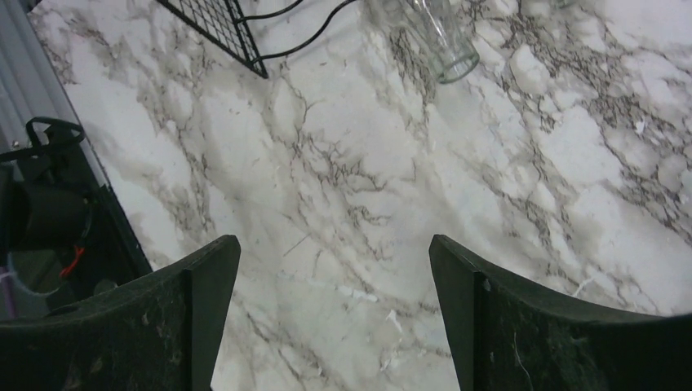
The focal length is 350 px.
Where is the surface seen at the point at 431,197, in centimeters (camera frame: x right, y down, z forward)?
(6.5, 0.0, 27.6)

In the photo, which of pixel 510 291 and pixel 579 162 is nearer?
pixel 510 291

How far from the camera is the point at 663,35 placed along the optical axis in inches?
9.63

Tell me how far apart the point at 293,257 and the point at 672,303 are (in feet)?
0.89

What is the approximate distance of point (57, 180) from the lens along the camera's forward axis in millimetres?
361

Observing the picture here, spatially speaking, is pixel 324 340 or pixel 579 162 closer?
pixel 579 162

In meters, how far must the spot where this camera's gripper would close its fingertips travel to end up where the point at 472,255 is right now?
0.06

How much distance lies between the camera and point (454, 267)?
117 mm

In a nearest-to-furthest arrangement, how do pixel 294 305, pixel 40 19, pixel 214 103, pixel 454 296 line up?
pixel 454 296 < pixel 294 305 < pixel 214 103 < pixel 40 19

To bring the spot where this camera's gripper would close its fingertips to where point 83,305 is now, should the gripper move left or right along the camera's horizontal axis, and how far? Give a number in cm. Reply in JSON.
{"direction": "left", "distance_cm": 5.4}

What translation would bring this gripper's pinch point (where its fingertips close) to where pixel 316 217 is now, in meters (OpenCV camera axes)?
(-0.021, -0.003, 0.149)

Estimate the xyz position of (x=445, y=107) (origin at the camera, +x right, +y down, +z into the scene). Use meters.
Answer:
(0.076, -0.071, 0.278)

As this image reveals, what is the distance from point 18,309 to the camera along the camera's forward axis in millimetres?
369

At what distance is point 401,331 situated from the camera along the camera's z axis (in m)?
0.28

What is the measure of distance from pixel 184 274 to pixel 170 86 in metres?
0.30

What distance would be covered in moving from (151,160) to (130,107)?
0.06 metres

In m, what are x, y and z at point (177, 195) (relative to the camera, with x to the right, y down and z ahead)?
(-0.161, -0.002, 0.334)

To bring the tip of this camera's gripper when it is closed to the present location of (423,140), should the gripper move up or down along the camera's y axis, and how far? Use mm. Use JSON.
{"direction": "up", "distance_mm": 64}

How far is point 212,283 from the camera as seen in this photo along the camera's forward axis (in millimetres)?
120

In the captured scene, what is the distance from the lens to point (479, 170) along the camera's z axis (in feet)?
0.88

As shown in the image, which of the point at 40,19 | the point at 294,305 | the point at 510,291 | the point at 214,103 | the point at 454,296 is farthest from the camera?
the point at 40,19

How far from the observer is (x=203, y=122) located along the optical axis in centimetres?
33.2

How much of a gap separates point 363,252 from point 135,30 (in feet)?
1.06

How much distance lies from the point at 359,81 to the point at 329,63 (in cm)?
3.2

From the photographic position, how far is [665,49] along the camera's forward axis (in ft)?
0.80

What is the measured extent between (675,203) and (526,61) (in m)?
0.14

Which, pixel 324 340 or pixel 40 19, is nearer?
pixel 324 340
